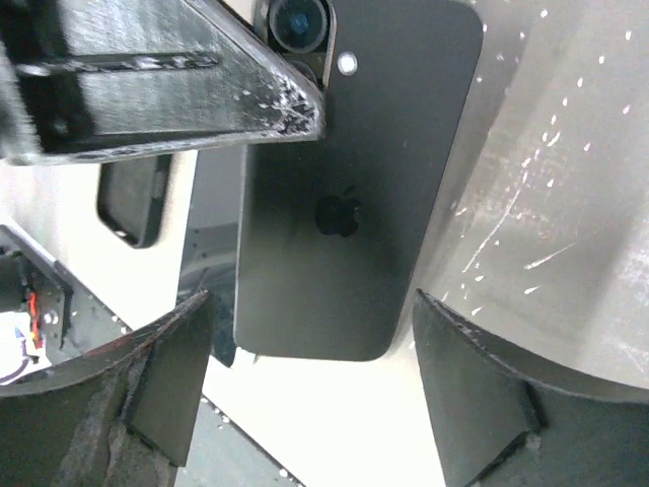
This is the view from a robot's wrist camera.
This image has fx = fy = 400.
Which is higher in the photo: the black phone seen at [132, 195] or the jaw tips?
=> the black phone seen at [132, 195]
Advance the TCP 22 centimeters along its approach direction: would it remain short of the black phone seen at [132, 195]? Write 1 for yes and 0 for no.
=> 0
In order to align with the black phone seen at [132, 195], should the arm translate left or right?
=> left
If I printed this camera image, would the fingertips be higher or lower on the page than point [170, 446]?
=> higher
